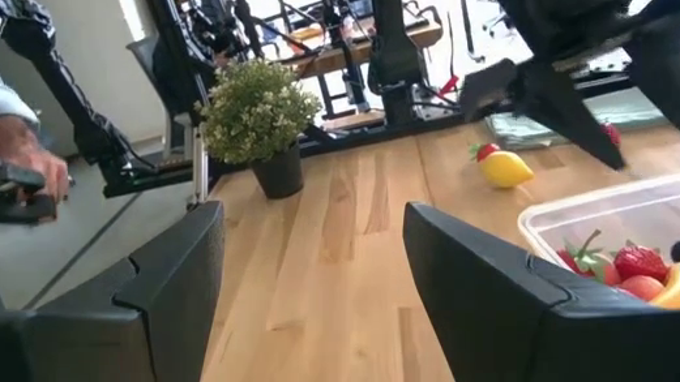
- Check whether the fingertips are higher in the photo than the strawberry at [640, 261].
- yes
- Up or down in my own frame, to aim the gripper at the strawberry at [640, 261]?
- down
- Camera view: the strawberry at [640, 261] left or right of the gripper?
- right
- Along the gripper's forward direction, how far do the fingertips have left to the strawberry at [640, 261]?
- 0.171 meters
